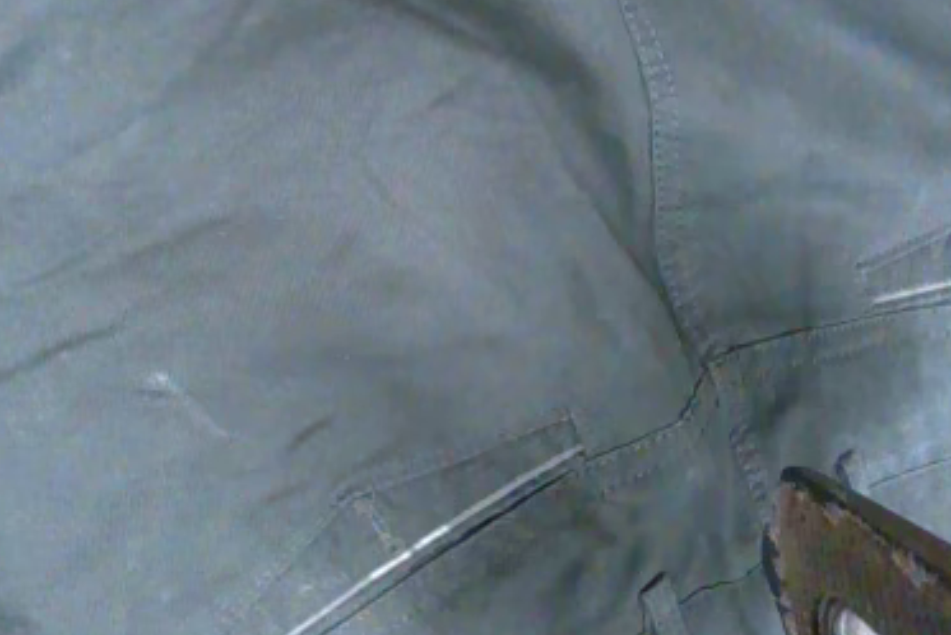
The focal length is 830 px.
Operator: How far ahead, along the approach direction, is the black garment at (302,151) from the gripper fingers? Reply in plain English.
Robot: About 0.153 m, forward only.
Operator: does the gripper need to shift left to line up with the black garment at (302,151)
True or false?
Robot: true
